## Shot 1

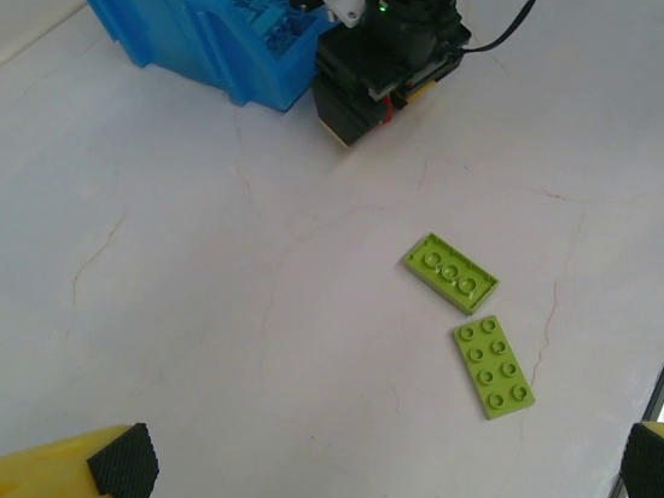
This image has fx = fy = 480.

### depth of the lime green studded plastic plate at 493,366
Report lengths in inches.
Looks like 12.3 in.

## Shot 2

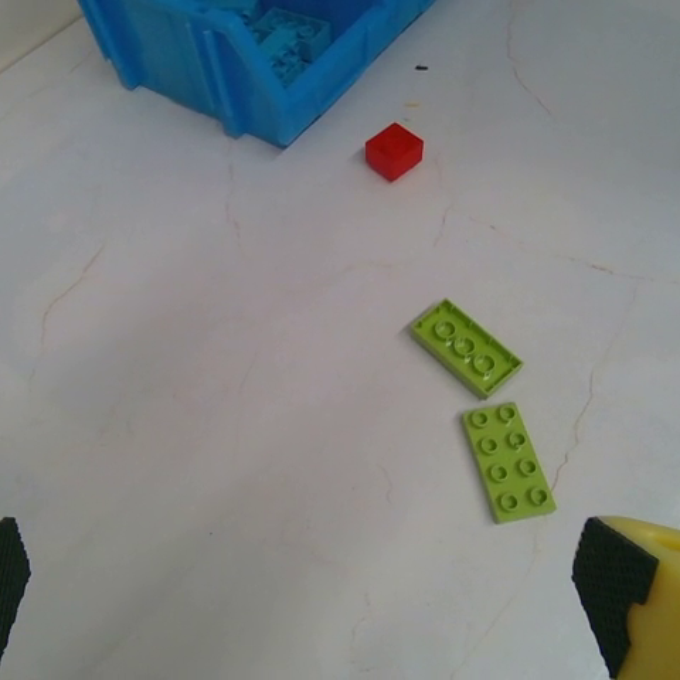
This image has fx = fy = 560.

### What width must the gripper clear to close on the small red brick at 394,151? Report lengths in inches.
Maybe 1.6 in.

